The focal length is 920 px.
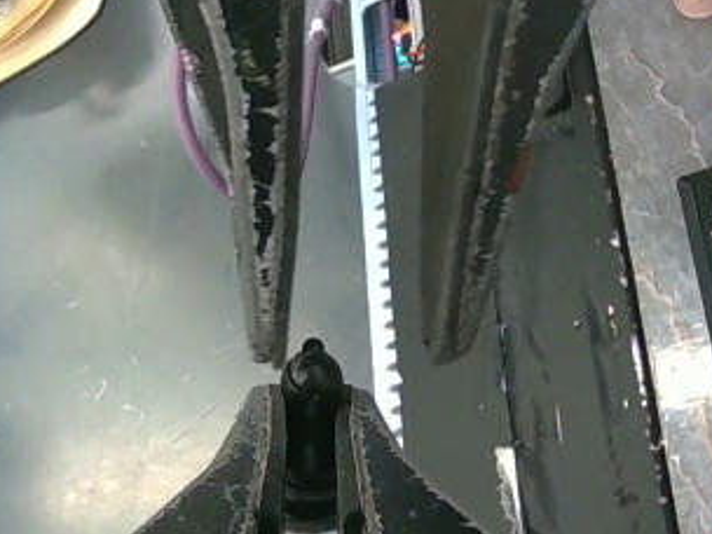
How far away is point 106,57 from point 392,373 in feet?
1.12

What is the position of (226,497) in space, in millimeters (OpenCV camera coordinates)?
(-14, 25, 96)

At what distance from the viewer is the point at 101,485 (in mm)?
519

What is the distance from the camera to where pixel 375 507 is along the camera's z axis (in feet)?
0.31

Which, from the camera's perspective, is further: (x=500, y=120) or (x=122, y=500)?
(x=122, y=500)

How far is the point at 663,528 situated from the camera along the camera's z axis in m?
0.36

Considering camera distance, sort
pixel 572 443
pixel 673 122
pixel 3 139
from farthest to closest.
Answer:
pixel 3 139, pixel 673 122, pixel 572 443

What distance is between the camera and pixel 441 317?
0.13 meters

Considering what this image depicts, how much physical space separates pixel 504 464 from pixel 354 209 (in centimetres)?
16.2

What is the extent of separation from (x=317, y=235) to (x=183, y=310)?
9.5cm

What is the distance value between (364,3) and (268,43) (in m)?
0.45

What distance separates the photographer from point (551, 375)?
409mm

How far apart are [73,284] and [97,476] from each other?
131mm

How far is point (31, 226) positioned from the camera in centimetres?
62.8

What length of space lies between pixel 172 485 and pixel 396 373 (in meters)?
0.14

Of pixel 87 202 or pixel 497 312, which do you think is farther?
pixel 87 202

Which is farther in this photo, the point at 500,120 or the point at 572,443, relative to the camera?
the point at 572,443

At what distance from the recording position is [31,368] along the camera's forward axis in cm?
58.1

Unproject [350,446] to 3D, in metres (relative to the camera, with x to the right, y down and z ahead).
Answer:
(-0.001, 0.023, 0.119)

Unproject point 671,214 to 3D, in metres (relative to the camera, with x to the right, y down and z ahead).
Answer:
(0.138, -0.023, 0.407)

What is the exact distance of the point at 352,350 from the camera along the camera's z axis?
18.33 inches

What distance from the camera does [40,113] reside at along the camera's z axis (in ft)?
2.18

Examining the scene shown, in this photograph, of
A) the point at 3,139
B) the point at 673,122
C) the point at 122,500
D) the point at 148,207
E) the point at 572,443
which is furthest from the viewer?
the point at 3,139
